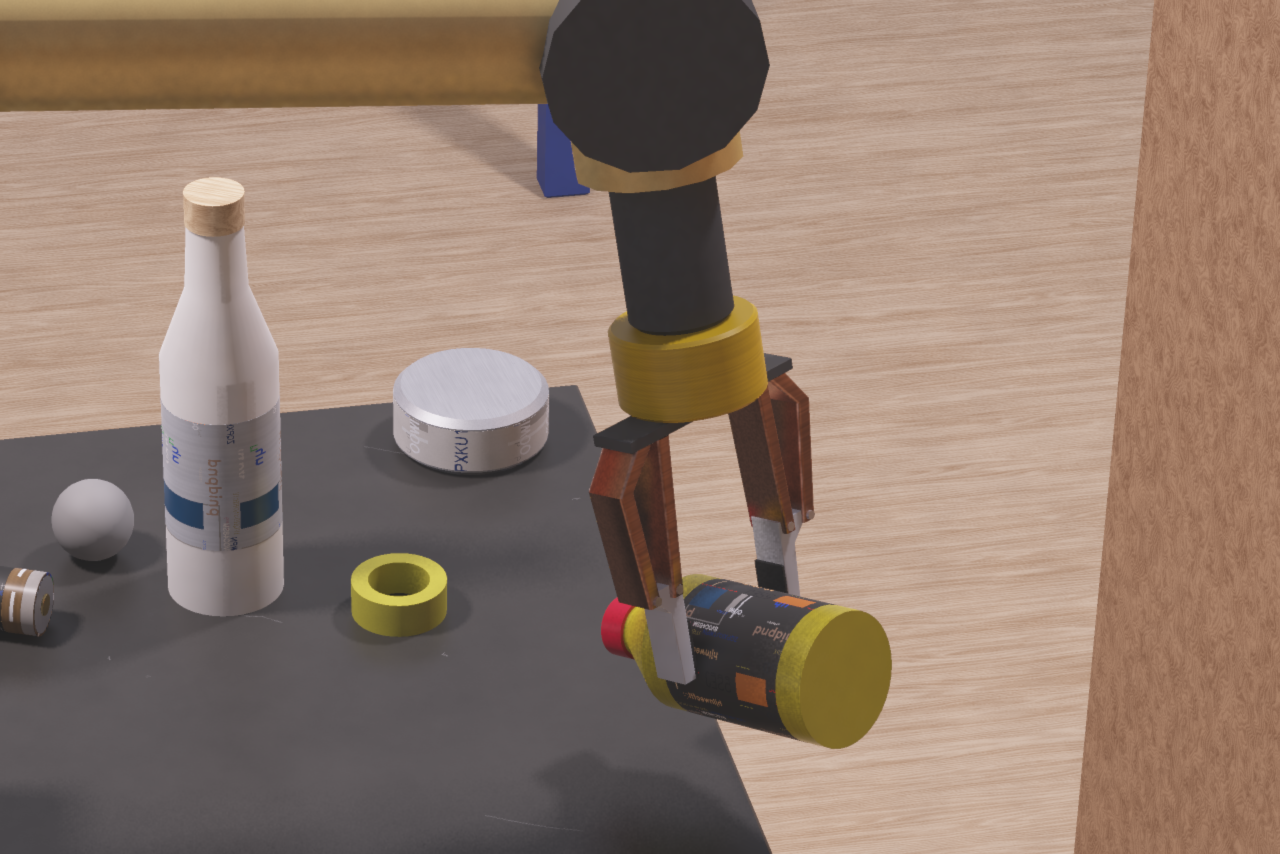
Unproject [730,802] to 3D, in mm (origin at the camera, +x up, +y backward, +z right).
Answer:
(-182, -2089, 44)

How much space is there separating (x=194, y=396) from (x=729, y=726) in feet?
4.55

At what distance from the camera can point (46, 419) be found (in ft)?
12.67

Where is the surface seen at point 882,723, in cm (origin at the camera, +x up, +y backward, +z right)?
(-24.0, -348.9, 19.6)

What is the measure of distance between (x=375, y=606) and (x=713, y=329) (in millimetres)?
310

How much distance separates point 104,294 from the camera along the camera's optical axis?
4.06 meters

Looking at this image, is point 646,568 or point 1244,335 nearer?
point 646,568

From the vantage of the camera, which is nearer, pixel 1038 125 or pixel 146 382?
pixel 146 382

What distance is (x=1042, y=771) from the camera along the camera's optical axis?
3.44m

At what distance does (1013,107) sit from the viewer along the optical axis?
4.43 m

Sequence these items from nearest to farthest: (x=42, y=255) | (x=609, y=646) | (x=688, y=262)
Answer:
(x=688, y=262) < (x=609, y=646) < (x=42, y=255)

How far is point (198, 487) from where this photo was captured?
7.143 ft

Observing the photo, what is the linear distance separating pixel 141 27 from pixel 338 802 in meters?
0.43

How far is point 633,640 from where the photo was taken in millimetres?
2070

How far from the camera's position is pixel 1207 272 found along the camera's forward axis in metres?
2.35

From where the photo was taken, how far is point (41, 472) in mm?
2331

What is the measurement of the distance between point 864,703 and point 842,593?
1.63m
